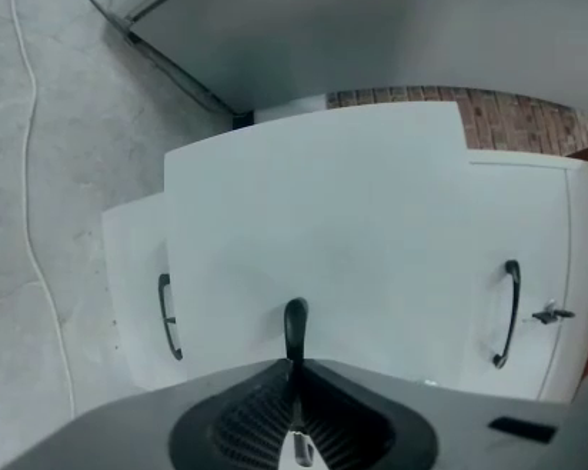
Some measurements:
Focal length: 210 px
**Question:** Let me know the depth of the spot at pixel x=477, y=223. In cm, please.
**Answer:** About 16.1 centimeters from the camera.

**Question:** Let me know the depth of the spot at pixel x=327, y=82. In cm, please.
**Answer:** About 58.9 centimeters from the camera.

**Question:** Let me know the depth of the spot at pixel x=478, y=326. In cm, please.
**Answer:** About 16.0 centimeters from the camera.

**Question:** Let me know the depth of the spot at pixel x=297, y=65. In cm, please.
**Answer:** About 49.9 centimeters from the camera.

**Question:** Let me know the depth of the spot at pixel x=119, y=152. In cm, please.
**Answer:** About 31.3 centimeters from the camera.

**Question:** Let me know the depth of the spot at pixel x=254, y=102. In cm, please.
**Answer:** About 66.8 centimeters from the camera.

